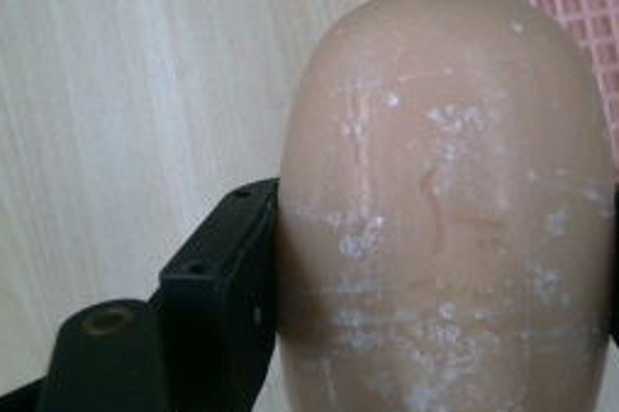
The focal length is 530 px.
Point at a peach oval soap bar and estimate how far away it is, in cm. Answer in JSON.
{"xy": [447, 230], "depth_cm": 7.0}
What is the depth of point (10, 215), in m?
0.19
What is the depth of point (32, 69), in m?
0.20
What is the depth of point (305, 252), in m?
0.08
